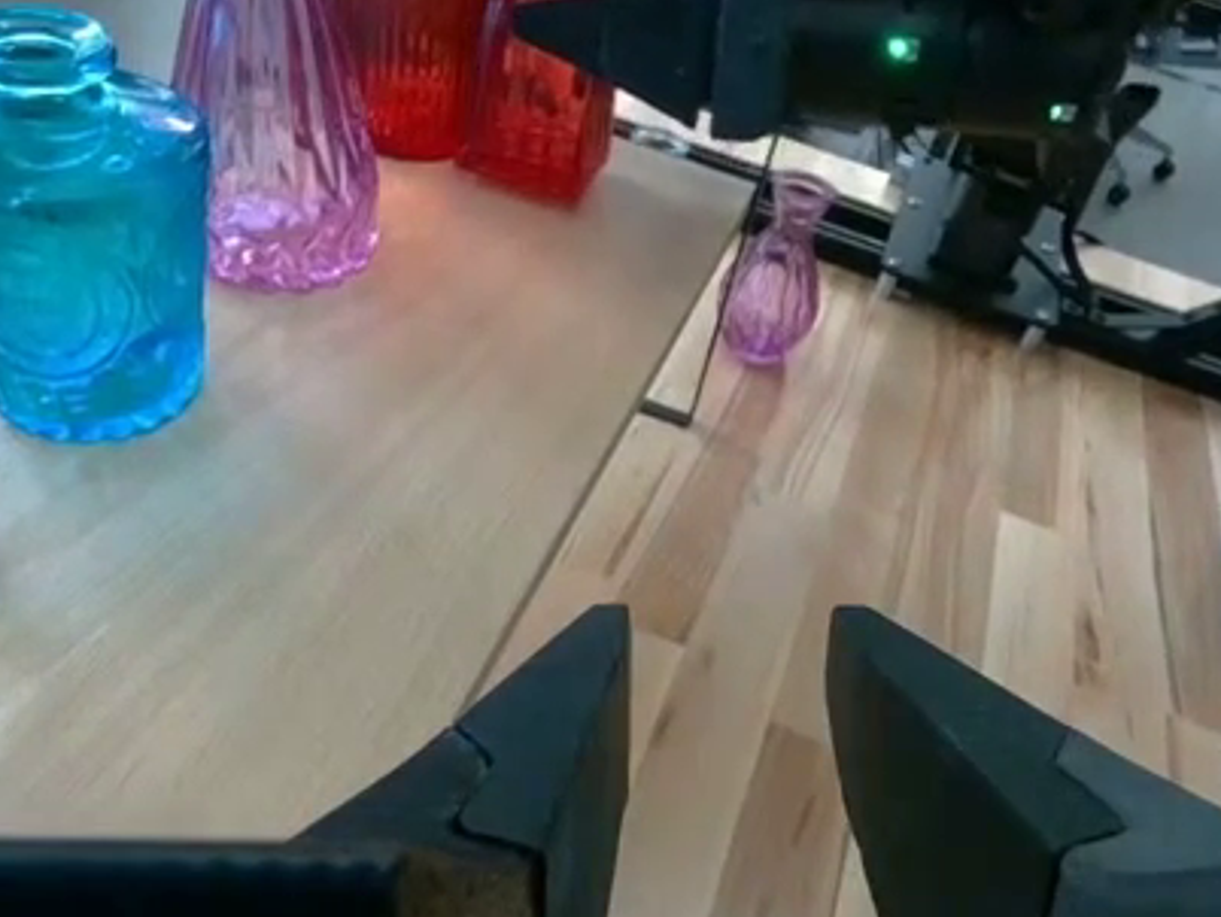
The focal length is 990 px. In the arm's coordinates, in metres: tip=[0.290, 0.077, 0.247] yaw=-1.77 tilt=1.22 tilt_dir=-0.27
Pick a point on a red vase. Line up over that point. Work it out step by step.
Red vase: at (542, 104)
Where the gripper would land: below the picture
Gap right in the picture ≈ -0.043 m
Gap up in the picture ≈ 0.303 m
Picture right, in the arm's axes = (cos(yaw), sin(yaw)) = (cos(-1.77), sin(-1.77)) = (-0.198, -0.980)
Picture up, in the arm's axes = (-sin(yaw), cos(yaw)) = (0.980, -0.198)
Move = gap right · picture right + gap up · picture up = -0.043 · (-0.198, -0.980) + 0.303 · (0.980, -0.198) = (0.305, -0.018) m
New position = tip + move = (0.290, 0.077) + (0.305, -0.018) = (0.595, 0.059) m
Length of the move = √(0.305² + (-0.018)²) = 0.306 m
Already lined up (within 0.02 m)? 0.306 ≥ 0.02, so no
